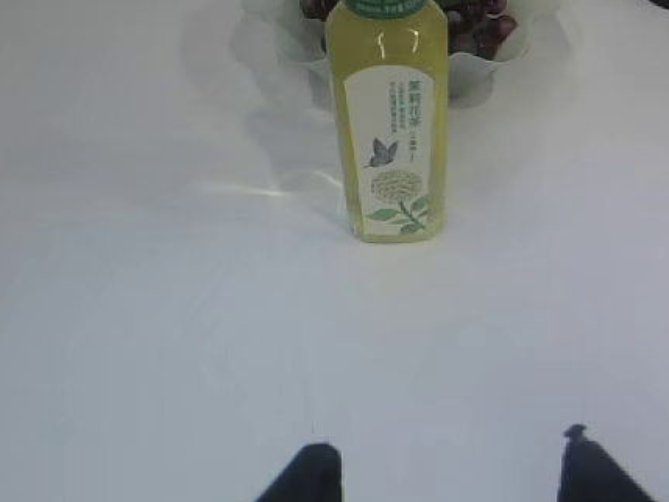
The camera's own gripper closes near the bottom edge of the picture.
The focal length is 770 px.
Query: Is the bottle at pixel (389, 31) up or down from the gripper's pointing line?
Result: You'd move up.
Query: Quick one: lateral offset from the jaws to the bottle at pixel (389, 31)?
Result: Roughly 1.0 in left.
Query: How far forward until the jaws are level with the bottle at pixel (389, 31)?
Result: The bottle at pixel (389, 31): 11.1 in.
